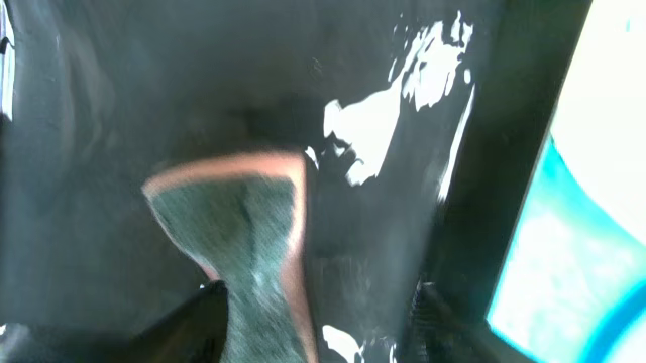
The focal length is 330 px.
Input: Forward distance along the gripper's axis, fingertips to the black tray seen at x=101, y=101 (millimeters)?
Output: 52 millimeters
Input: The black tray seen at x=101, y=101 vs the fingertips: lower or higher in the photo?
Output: higher
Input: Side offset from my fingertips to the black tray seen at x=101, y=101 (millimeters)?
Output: 83 millimeters to the left
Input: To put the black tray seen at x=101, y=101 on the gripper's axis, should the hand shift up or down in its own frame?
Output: up
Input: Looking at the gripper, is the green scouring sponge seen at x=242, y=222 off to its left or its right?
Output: left
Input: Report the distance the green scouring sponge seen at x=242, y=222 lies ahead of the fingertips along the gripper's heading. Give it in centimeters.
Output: 2.2 centimeters
